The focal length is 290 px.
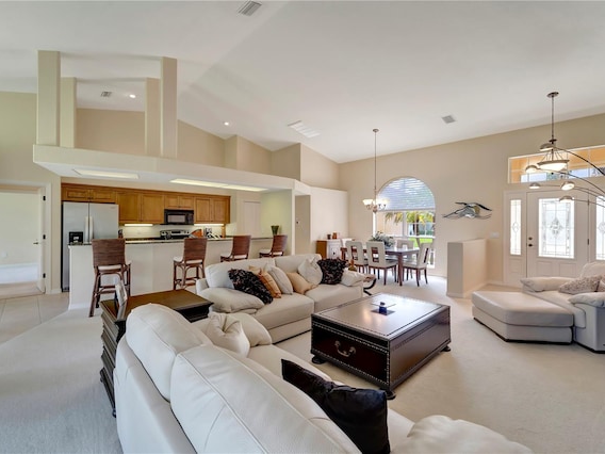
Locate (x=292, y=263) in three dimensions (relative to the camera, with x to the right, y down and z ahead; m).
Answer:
(-0.15, 0.54, 4.17)

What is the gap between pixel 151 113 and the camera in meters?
5.24

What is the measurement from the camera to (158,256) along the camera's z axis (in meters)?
5.22

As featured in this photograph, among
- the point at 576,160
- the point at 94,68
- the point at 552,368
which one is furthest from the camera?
the point at 576,160

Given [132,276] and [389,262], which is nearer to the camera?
[132,276]

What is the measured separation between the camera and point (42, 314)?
13.8ft

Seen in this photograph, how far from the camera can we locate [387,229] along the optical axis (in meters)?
8.32

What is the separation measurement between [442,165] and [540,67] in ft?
10.3

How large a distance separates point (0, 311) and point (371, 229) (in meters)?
7.83

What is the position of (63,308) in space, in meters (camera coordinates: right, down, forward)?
(-3.76, 1.28, 4.51)

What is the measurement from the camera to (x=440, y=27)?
346 cm

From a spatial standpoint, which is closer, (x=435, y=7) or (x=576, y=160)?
(x=435, y=7)

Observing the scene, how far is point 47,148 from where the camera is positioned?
4.04 metres

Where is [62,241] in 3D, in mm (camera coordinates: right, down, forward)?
(-4808, 289, 5749)

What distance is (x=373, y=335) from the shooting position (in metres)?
2.35

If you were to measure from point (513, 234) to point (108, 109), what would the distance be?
9.38 metres

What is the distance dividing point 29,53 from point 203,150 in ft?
13.5

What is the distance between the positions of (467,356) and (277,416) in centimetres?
292

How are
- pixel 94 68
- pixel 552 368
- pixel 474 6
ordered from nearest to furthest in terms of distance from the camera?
pixel 552 368, pixel 474 6, pixel 94 68

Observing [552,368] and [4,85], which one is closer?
[552,368]

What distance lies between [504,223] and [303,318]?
5299mm

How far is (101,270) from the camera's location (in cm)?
428

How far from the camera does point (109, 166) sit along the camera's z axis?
4387 millimetres
